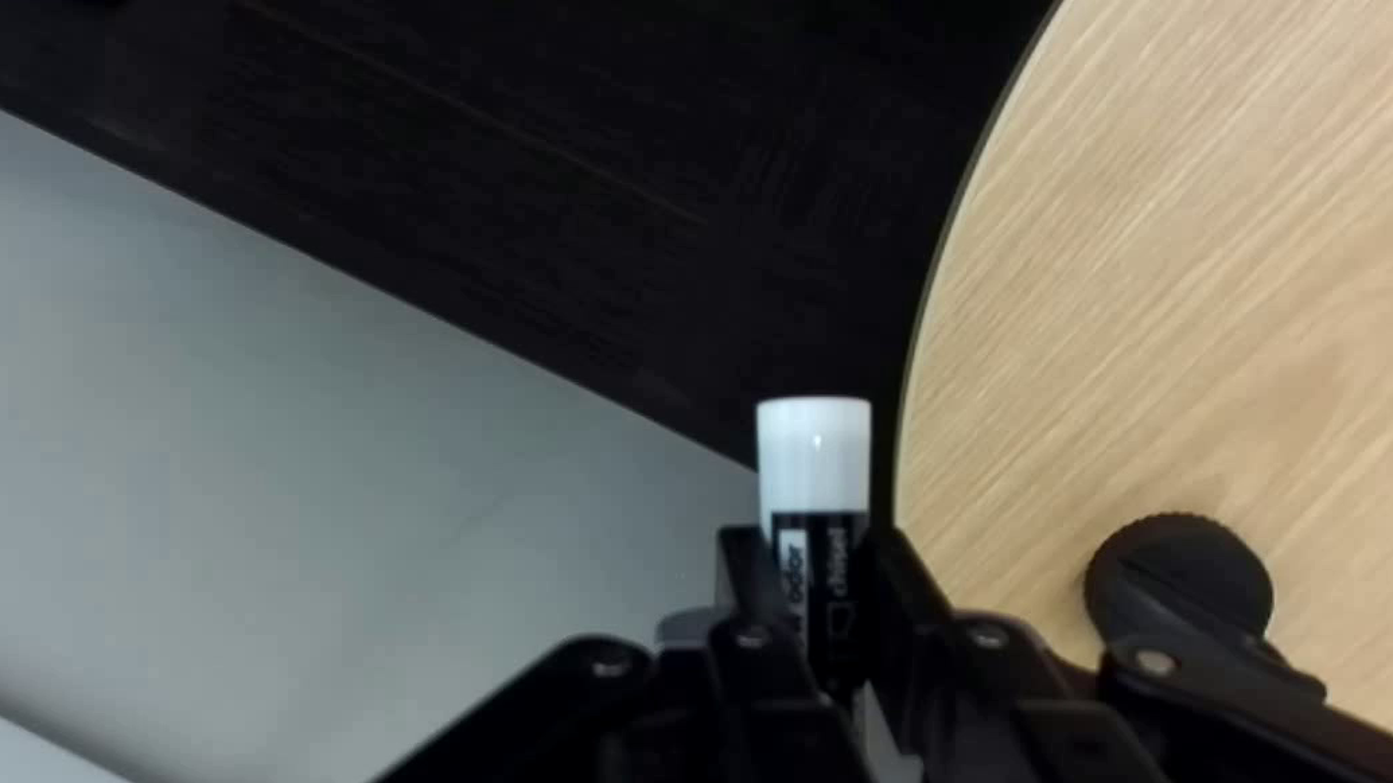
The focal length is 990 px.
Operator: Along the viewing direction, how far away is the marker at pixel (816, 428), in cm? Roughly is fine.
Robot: About 16 centimeters from the camera.
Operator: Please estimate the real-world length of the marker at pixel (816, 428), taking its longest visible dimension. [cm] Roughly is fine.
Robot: Roughly 4 centimeters.
